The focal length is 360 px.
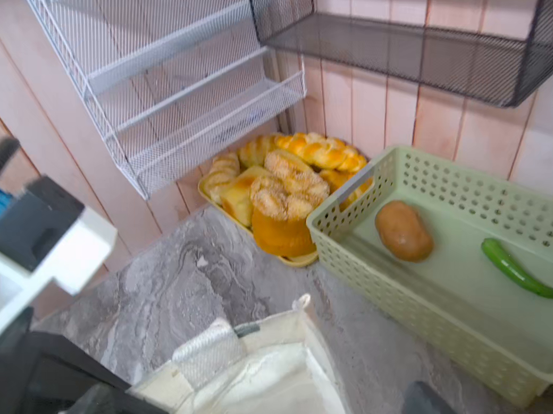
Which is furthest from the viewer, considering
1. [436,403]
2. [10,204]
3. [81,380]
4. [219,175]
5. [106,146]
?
[219,175]

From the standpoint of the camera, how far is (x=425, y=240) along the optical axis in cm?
47.9

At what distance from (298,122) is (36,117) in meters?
0.484

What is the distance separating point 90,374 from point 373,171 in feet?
1.460

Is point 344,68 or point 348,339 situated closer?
point 348,339

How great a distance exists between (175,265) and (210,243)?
67 millimetres

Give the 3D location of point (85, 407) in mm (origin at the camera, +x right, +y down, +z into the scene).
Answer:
(-44, 43, 80)

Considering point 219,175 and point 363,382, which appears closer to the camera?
point 363,382

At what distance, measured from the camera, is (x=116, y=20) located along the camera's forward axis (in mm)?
459

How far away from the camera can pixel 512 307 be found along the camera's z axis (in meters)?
0.439

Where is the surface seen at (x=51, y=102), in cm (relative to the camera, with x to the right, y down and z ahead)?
(-32.2, -14.0, 48.5)

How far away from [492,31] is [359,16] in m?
0.160

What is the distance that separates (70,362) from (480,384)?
39.3 centimetres

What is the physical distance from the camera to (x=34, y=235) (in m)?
0.152

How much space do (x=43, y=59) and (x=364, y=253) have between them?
51.0 cm

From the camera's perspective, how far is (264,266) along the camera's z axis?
0.549 m

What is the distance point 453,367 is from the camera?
407mm

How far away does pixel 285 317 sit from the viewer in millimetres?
204

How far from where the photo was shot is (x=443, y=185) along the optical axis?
537 millimetres

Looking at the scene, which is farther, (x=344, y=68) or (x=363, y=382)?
(x=344, y=68)

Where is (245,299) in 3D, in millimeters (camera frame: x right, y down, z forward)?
(-48, 125, 514)

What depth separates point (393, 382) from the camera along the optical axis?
406 mm

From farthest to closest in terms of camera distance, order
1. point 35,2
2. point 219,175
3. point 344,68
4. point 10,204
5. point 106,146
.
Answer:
point 219,175, point 344,68, point 106,146, point 35,2, point 10,204
